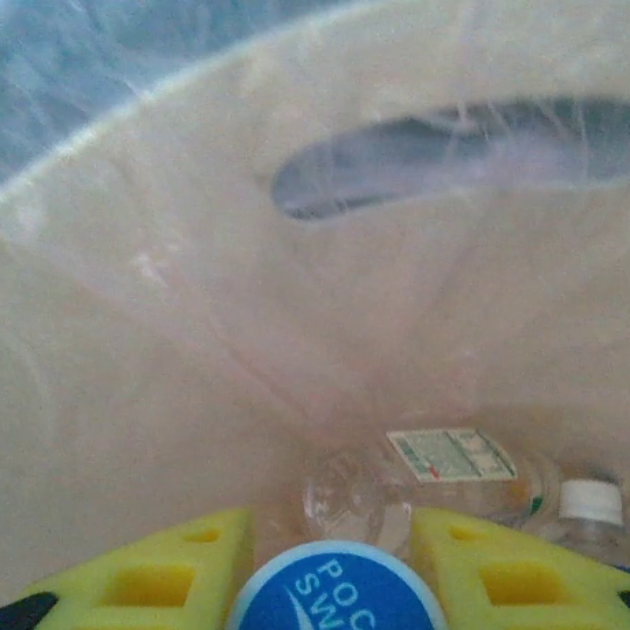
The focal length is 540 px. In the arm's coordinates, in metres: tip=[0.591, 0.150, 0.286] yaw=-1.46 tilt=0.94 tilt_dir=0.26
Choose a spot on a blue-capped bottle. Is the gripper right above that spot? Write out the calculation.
Blue-capped bottle: pixel (337, 608)
Spot straight below the gripper: (334, 533)
Offset right in the image ≈ 0.005 m
Offset up in the image ≈ -0.012 m
Image right, in the arm's axes = (cos(yaw), sin(yaw)) = (cos(-1.46), sin(-1.46)) = (0.111, -0.994)
Image up, in the arm's axes = (-sin(yaw), cos(yaw)) = (0.994, 0.111)
Move = offset right × image right + offset up × image up = 0.005 × (0.111, -0.994) + (-0.012) × (0.994, 0.111) = (-0.011, -0.006) m
Goal = tip + move = (0.591, 0.150) + (-0.011, -0.006) = (0.580, 0.144) m
Distance to move = √((-0.011)² + (-0.006)²) = 0.013 m
Lined up (within 0.02 m)? 0.013 < 0.02, so yes
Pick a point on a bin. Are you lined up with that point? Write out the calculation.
Bin: pixel (134, 356)
Spot straight below the gripper: (334, 533)
Offset right in the image ≈ -0.052 m
Offset up in the image ≈ 0.044 m
Image right, in the arm's axes = (cos(yaw), sin(yaw)) = (cos(-1.46), sin(-1.46)) = (0.111, -0.994)
Image up, in the arm's axes = (-sin(yaw), cos(yaw)) = (0.994, 0.111)
Move = offset right × image right + offset up × image up = -0.052 × (0.111, -0.994) + 0.044 × (0.994, 0.111) = (0.038, 0.057) m
Goal = tip + move = (0.591, 0.150) + (0.038, 0.057) = (0.629, 0.207) m
Distance to move = √(0.038² + 0.057²) = 0.069 m
Lined up (within 0.02 m)? 0.069 ≥ 0.02, so no
